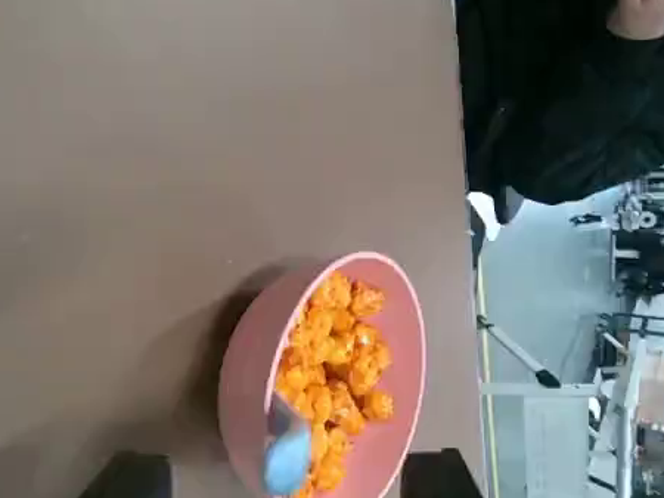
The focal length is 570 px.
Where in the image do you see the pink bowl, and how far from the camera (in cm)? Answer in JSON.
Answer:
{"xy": [247, 364], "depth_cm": 23.3}

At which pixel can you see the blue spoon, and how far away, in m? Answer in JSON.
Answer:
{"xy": [286, 455], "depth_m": 0.156}

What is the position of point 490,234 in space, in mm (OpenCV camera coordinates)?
(695, -63, 2516)

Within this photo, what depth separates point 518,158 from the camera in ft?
2.657

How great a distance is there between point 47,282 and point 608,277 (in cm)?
650.6

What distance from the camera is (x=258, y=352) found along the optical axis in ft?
0.755

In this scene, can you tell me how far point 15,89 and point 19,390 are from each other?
0.101 meters

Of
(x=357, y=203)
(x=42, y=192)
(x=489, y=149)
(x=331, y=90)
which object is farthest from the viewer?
(x=489, y=149)

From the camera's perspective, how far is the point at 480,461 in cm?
60.8

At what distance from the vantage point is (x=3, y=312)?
0.610ft

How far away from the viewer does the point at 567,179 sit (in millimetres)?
815

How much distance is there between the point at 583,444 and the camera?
90.89 inches

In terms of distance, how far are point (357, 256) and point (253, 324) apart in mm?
57

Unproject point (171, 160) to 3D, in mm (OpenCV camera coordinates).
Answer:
(-68, -37, 243)

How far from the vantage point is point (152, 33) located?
0.762ft

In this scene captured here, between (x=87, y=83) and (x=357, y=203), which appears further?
(x=357, y=203)

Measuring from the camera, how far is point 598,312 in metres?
5.575

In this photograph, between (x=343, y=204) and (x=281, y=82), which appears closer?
(x=281, y=82)

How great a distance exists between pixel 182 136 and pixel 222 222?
0.044 m
